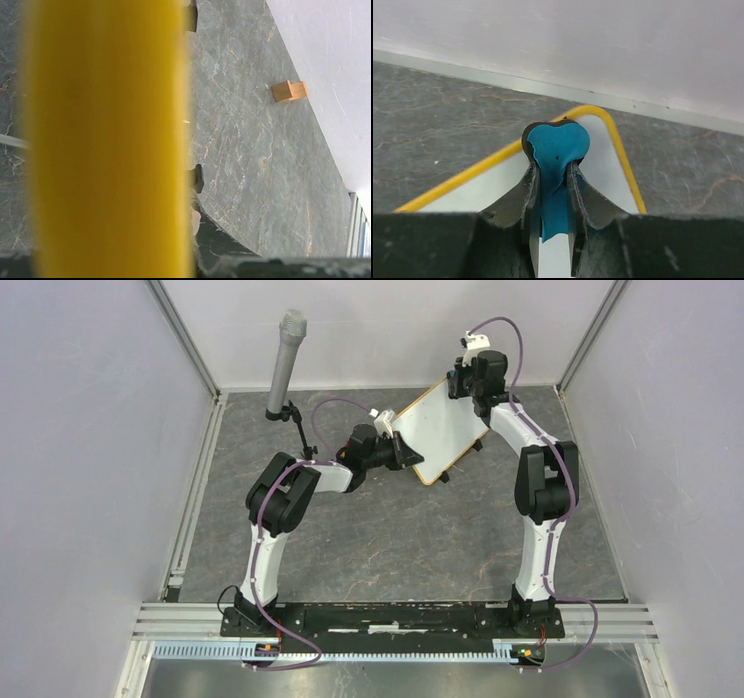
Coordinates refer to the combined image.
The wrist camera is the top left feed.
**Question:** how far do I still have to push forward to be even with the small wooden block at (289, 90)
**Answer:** 0.27 m

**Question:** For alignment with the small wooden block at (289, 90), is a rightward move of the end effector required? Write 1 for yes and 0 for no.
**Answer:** 1

